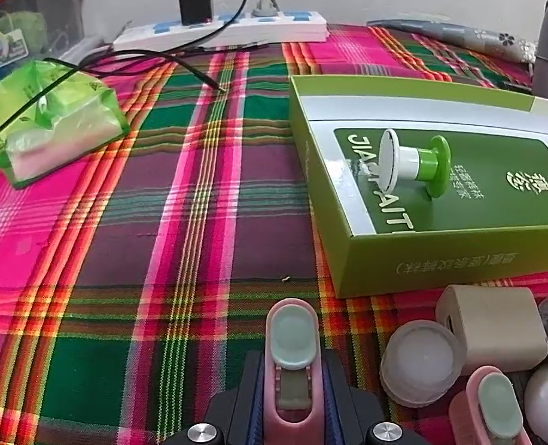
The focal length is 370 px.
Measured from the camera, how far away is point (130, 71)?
0.356 m

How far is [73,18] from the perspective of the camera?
19.80 inches

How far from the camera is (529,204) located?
0.612ft

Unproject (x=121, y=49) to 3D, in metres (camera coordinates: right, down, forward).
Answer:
(-0.181, -0.210, 0.381)

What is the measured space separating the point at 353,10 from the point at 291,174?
1.748 ft

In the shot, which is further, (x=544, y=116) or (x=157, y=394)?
(x=544, y=116)

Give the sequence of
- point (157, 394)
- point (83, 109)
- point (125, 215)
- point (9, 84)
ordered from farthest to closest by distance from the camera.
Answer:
point (9, 84), point (83, 109), point (125, 215), point (157, 394)

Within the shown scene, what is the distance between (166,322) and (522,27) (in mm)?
833

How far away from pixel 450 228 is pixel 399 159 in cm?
4.3

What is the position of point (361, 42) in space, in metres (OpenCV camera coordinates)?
(0.104, -0.225, 0.410)

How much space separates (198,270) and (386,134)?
0.114 metres

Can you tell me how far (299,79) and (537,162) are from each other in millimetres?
182

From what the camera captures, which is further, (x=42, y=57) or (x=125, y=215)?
(x=42, y=57)

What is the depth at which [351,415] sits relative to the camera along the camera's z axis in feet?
0.255

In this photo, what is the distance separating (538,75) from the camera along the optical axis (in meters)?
0.283

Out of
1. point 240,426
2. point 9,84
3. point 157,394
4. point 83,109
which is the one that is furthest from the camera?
point 9,84

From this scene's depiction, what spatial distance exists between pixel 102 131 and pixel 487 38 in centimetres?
49.7

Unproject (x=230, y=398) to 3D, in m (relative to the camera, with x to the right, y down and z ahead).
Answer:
(-0.012, 0.045, 0.087)

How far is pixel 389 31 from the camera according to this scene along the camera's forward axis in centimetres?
46.3

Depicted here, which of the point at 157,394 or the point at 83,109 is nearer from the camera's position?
the point at 157,394

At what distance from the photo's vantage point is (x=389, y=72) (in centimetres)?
31.4

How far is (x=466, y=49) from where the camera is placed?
0.439 metres

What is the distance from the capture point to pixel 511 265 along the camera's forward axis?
0.139 m
